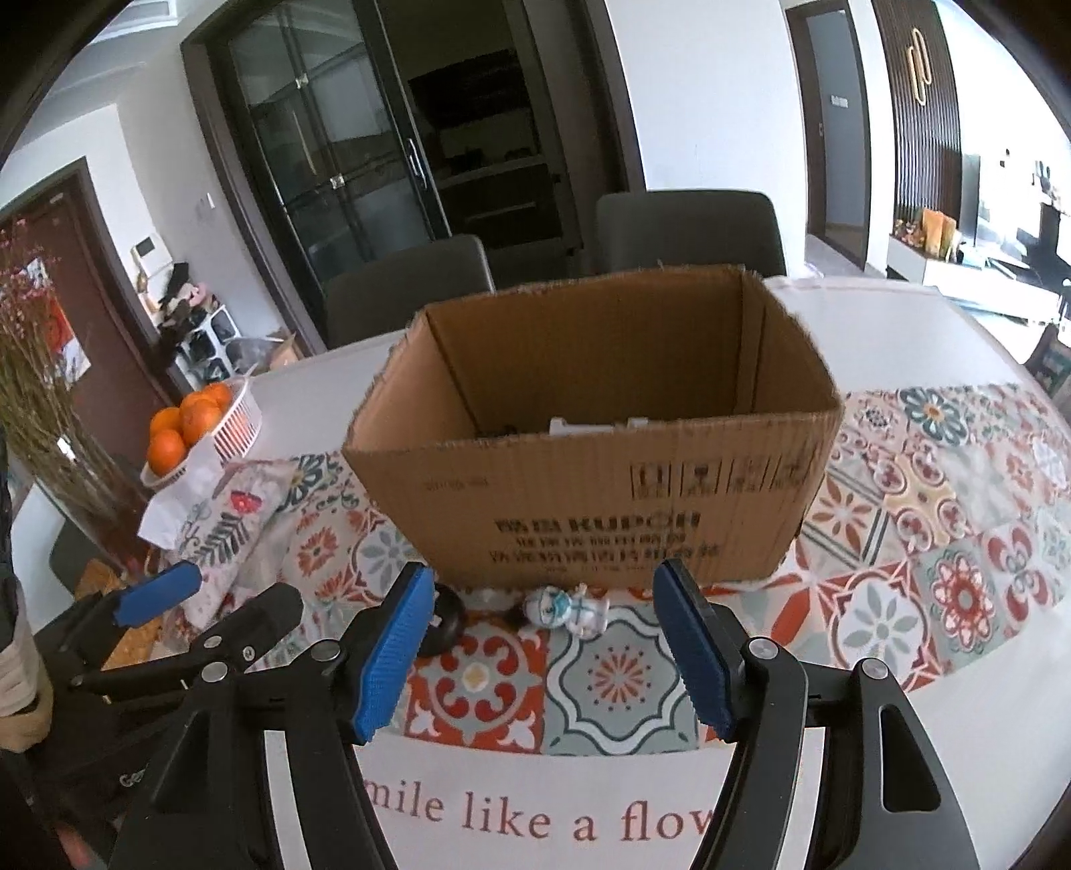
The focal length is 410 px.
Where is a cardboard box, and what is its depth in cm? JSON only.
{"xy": [496, 500], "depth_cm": 19.5}
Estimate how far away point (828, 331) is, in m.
0.415
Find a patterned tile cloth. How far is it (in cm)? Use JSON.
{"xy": [861, 575], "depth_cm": 21.8}
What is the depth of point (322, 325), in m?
1.655
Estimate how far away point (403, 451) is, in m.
0.177
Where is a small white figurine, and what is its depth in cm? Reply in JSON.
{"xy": [548, 608], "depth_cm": 24.0}
